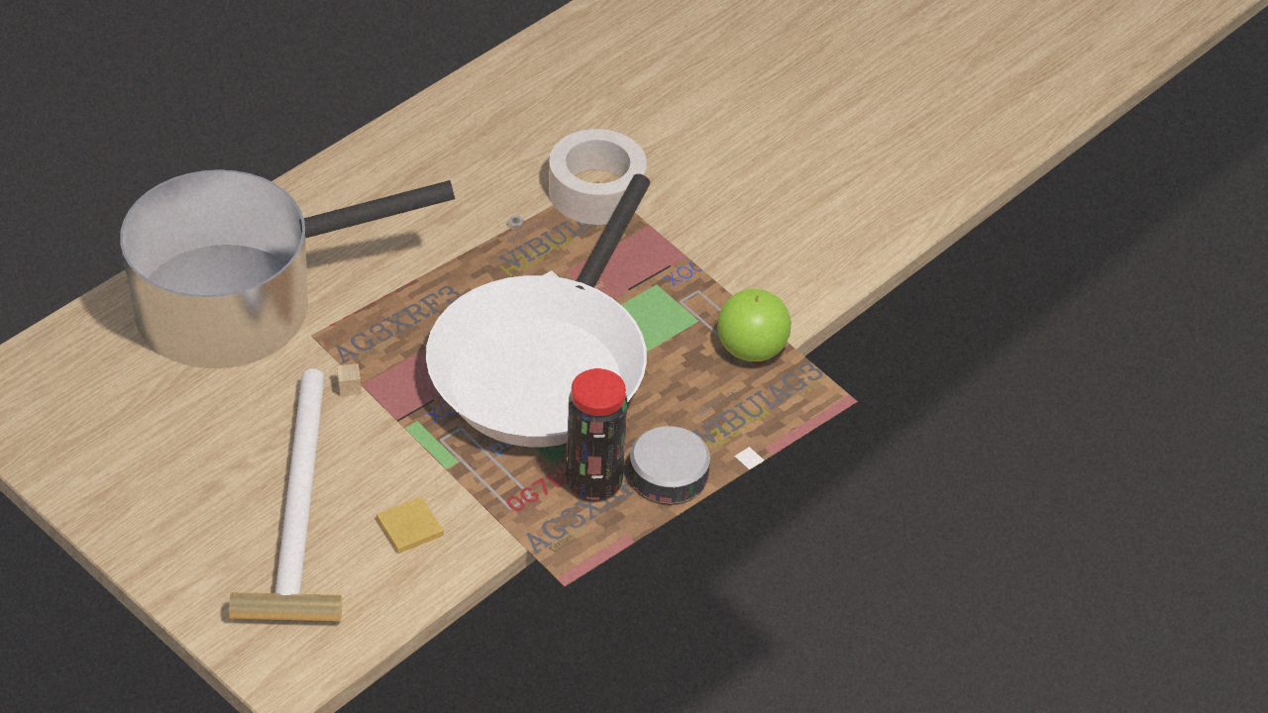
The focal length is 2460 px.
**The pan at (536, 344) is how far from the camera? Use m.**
2.74 m

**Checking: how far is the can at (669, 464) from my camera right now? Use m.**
2.58 m

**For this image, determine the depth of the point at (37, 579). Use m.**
3.42 m

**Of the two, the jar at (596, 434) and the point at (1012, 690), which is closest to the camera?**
The jar at (596, 434)

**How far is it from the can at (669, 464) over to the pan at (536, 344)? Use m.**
0.25 m

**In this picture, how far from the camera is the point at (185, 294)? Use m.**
2.61 m

